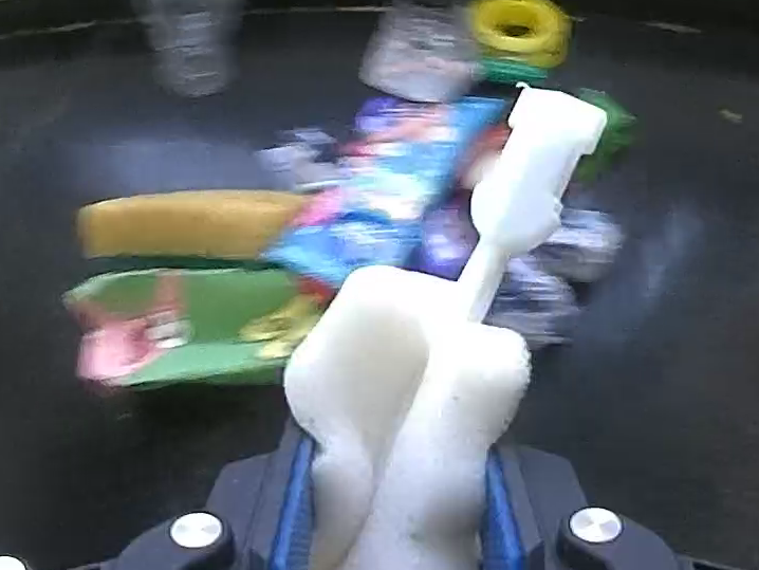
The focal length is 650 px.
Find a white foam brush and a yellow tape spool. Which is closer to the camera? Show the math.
White foam brush: pixel (401, 387), depth ≈ 12.1 cm
Yellow tape spool: pixel (524, 30), depth ≈ 38.6 cm
Compare the depths: 12.1 < 38.6
Closer: white foam brush
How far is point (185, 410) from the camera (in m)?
0.289
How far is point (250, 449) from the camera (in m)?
0.278
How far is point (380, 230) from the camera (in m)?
0.264
